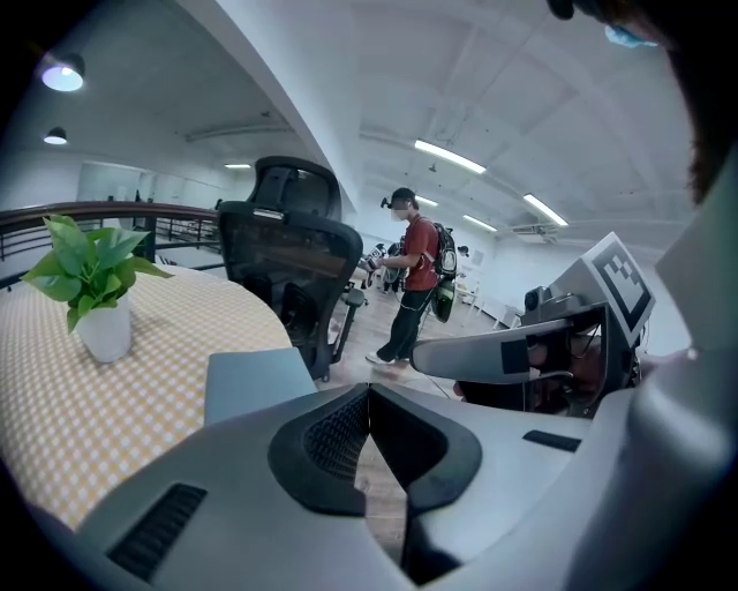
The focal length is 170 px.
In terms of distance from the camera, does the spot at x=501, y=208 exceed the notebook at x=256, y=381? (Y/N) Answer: Y
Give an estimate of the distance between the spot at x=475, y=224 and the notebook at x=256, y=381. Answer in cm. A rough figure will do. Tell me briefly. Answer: The distance from the spot at x=475, y=224 to the notebook at x=256, y=381 is 622 centimeters.
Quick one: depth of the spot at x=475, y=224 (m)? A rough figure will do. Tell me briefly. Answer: The spot at x=475, y=224 lies at roughly 4.73 meters from the camera.
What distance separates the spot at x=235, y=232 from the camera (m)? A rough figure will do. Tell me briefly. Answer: The distance from the camera to the spot at x=235, y=232 is 0.46 meters.
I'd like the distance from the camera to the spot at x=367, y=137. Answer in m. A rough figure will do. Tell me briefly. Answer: Seen from the camera, the spot at x=367, y=137 lies at a depth of 2.91 meters.
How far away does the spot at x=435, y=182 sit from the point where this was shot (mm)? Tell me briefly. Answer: The z-distance from the camera to the spot at x=435, y=182 is 4004 millimeters.
